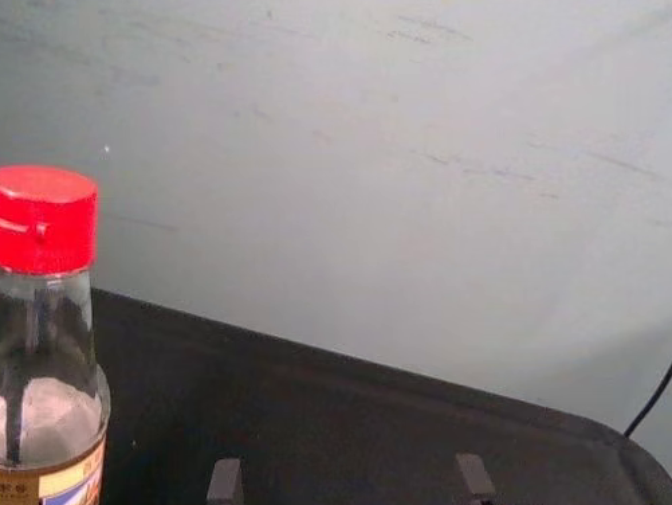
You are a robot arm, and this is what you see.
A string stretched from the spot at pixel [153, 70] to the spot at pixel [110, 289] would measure 31.7 centimeters.
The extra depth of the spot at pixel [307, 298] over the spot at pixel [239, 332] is 32.4 centimeters.
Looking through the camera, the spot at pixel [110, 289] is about 76.1 centimeters away.
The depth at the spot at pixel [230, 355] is 39.5 centimeters.
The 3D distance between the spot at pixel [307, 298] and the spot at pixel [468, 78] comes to 35.4 centimeters.
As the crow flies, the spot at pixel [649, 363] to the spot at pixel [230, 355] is 64.7 centimeters.
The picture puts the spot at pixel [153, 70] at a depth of 65.4 centimeters.
